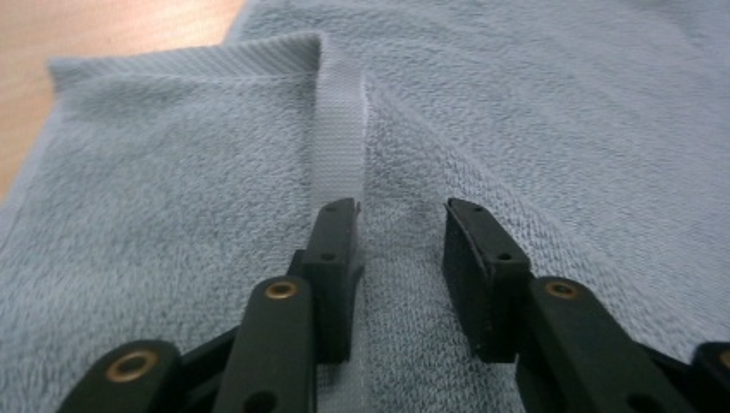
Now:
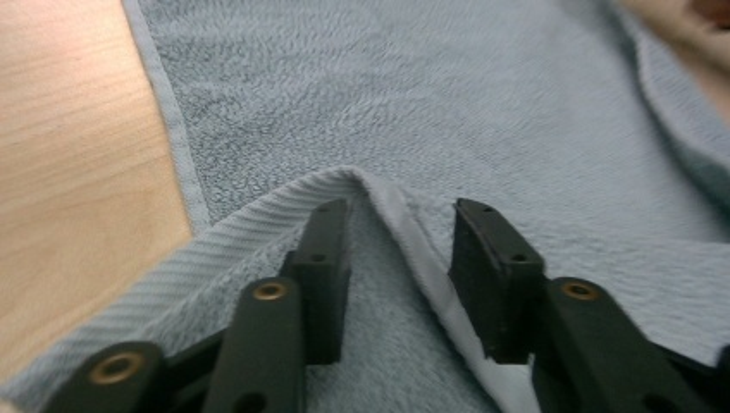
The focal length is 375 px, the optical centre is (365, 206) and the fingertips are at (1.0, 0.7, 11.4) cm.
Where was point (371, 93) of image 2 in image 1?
[429, 39]
